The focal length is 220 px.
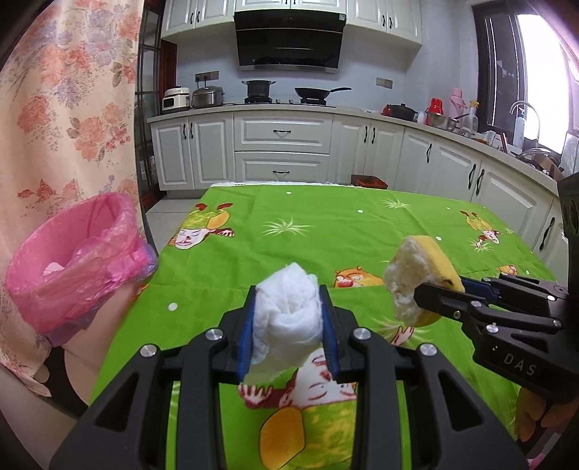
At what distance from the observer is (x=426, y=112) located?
1112mm

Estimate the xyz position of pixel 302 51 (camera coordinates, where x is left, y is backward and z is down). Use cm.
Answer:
(-12.5, -143.6, -162.0)

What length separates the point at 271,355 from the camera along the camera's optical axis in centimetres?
9.5

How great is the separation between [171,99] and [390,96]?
2.05 m

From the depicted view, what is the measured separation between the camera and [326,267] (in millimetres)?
270

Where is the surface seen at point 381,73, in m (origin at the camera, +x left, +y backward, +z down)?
(-0.909, -1.600, -1.615)

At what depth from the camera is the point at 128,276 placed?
198mm

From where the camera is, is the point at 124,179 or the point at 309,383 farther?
the point at 124,179

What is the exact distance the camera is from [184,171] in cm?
170.1

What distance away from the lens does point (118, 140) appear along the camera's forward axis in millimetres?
437

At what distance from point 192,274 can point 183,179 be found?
1777mm

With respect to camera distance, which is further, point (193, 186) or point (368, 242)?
point (193, 186)

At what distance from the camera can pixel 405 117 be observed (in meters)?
1.48

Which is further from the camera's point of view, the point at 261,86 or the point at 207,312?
the point at 261,86

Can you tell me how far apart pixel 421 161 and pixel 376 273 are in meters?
1.39

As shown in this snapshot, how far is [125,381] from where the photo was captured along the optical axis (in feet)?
0.15

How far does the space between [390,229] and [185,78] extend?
2.43m
